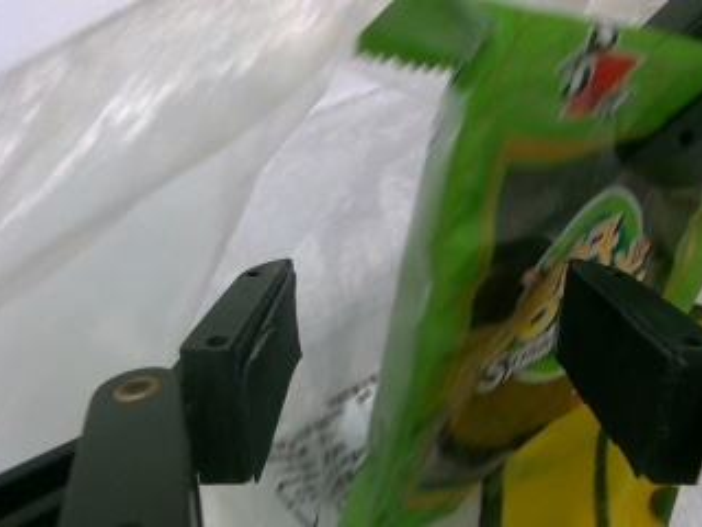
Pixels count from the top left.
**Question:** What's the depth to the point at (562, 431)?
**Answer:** 11.3 cm

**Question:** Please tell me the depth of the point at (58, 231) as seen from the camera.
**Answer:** 20.0 cm

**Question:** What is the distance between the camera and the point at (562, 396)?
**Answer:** 11.1 cm

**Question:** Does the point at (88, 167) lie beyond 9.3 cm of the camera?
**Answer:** Yes

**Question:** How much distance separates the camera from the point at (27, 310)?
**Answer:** 18.7 cm

